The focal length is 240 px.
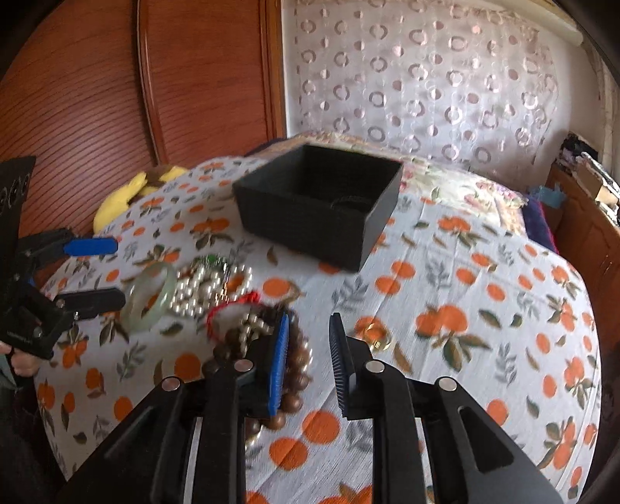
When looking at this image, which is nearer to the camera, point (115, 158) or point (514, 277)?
point (514, 277)

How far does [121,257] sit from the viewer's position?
8.80 inches

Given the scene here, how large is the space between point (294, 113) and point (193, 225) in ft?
7.320

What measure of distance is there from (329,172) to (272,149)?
0.941 metres

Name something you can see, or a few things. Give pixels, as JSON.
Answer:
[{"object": "brown bead bracelet", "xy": [298, 368]}, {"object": "gold ring", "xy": [378, 335]}]

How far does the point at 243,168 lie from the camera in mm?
369

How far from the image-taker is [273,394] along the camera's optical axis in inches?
2.63

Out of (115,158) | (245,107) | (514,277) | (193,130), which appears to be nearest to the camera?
(514,277)

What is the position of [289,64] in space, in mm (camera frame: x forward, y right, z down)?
(1652, -178, -1830)

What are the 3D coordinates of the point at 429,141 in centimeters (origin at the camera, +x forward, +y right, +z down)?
(160.0, 99.0, -98.6)

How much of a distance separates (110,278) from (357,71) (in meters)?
2.132

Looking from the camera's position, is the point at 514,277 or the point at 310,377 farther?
the point at 514,277

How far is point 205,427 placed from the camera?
4.7 centimetres

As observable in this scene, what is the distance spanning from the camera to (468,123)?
1315mm

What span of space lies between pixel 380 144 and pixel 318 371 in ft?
6.936

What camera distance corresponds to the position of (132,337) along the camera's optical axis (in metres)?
0.150

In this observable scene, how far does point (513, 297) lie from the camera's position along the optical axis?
15.9 cm

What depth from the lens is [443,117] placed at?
140.4 centimetres
